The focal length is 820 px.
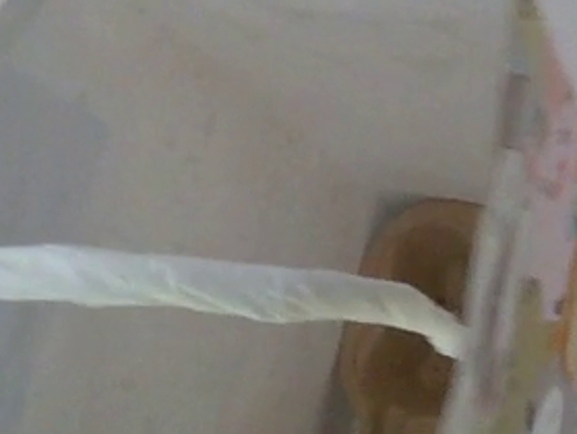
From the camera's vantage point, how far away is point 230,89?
0.848 feet

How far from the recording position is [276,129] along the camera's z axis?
28.8 cm

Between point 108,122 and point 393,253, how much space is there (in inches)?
6.72

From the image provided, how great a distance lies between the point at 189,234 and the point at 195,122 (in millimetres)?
37

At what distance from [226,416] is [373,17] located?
172mm

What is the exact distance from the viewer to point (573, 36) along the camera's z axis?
39.6 centimetres

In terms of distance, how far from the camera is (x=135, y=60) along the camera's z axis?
0.224 meters

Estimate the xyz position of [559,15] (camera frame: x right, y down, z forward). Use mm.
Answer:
(138, -103, 403)

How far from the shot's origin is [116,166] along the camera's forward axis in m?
0.230

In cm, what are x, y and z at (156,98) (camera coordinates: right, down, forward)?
(-3.8, -3.4, 23.5)

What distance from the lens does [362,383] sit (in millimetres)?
353

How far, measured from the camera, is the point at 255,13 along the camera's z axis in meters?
0.201

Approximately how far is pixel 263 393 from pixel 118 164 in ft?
0.421

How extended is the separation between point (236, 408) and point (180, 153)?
106 mm

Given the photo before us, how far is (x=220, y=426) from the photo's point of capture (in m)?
0.298

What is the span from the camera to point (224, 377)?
0.294 meters

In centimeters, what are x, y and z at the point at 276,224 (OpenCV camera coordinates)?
(-0.4, 0.3, 30.4)
